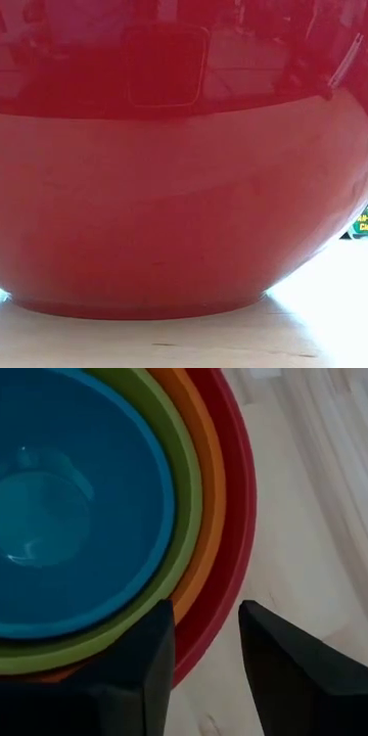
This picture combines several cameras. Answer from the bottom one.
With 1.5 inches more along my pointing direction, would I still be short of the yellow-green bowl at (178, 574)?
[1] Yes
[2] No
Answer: [1]
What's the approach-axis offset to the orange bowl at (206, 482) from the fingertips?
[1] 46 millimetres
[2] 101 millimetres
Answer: [2]
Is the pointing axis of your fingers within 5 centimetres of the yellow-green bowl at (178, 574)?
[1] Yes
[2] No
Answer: [1]
